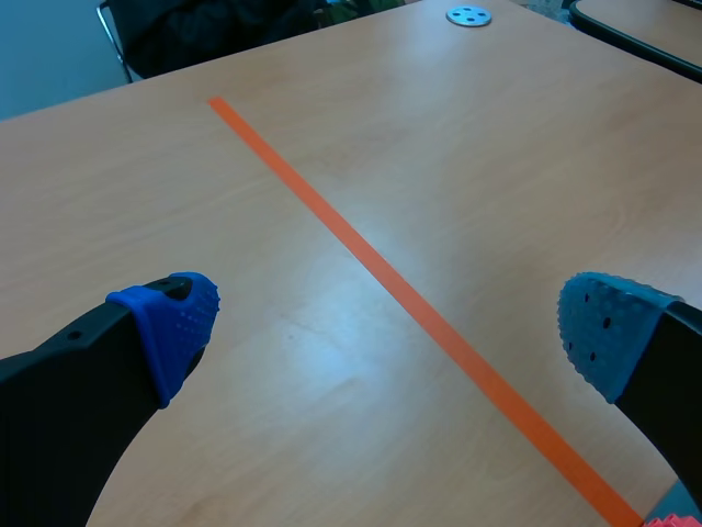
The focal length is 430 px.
The camera sees the point at <445, 305> at a depth of 35.5 cm.
Out of the point at <480, 457> and the point at <183, 270>, the one further from the camera is the point at <183, 270>.
The camera sees the point at <528, 359> at a depth of 32.8 cm.
Comparing the point at <203, 25> with the point at <397, 436>, the nearer to the camera is the point at <397, 436>.
The z-distance from the camera to the point at <400, 376> is 31.7 cm.
The segment joining the point at <203, 25> and the point at <480, 457> has a length of 79.1 cm.
